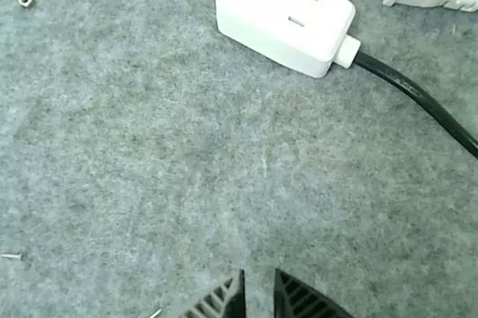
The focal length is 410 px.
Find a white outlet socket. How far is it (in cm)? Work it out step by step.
Pixel: (286, 25)
Edges: (230, 38), (345, 38)
Apparent size = 345 - 230 = 115 px
Actual size ≈ 4.1 cm
Depth = focal length × actual size / apparent size = 410 × 4.1 / 115 = 14.6 cm
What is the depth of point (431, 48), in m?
0.151
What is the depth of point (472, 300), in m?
0.144
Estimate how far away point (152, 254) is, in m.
0.144
